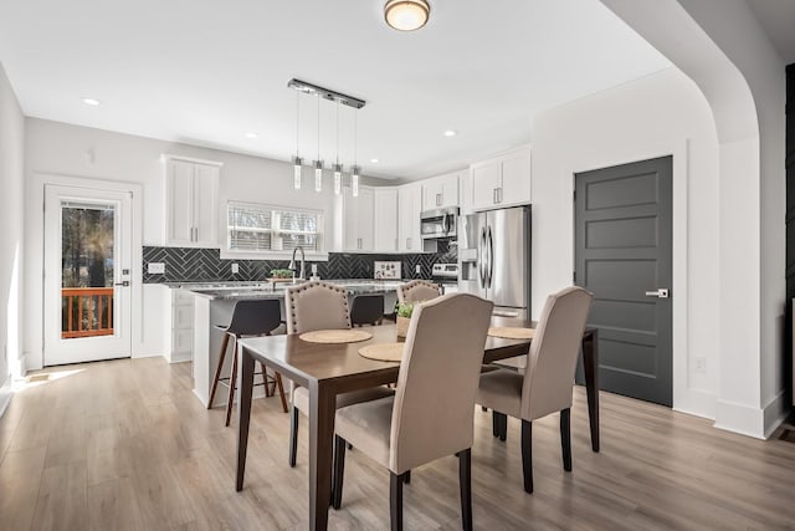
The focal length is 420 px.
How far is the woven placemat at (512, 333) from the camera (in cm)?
240.4
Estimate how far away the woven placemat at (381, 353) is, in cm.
186.8
